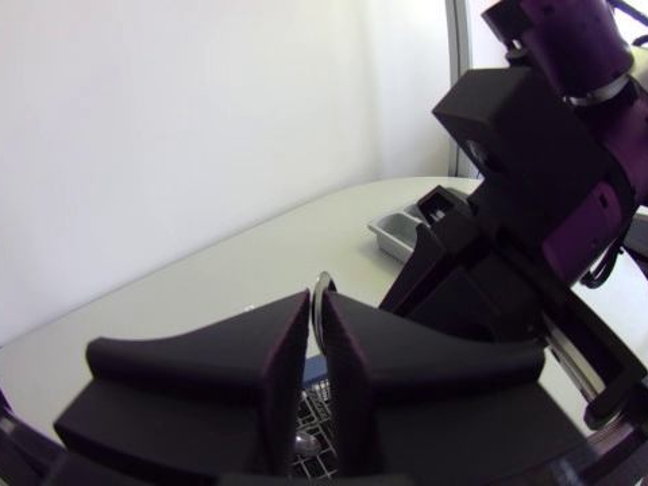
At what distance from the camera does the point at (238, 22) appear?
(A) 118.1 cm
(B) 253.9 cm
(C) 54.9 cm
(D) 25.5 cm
C
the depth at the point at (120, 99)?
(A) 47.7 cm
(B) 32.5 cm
A
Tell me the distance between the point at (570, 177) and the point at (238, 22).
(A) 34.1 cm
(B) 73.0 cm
B
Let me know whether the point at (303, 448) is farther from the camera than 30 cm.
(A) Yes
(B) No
B
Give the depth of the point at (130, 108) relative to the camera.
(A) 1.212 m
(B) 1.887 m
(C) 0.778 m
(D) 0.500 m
D
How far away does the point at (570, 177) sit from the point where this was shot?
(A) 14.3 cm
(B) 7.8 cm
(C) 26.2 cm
B
